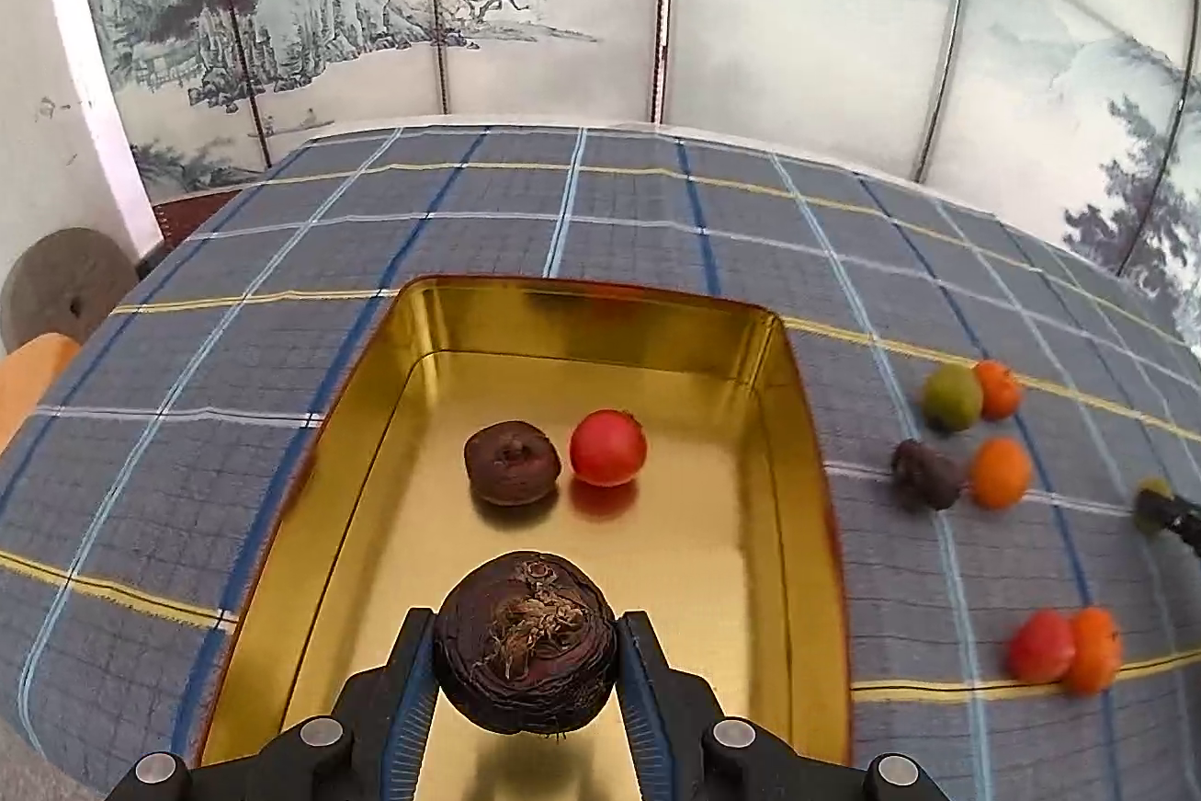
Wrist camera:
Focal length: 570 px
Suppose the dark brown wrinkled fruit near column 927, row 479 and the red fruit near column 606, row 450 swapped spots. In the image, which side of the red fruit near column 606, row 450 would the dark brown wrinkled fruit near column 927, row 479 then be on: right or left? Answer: left
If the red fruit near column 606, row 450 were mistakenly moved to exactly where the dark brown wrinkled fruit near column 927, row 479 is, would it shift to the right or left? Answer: right
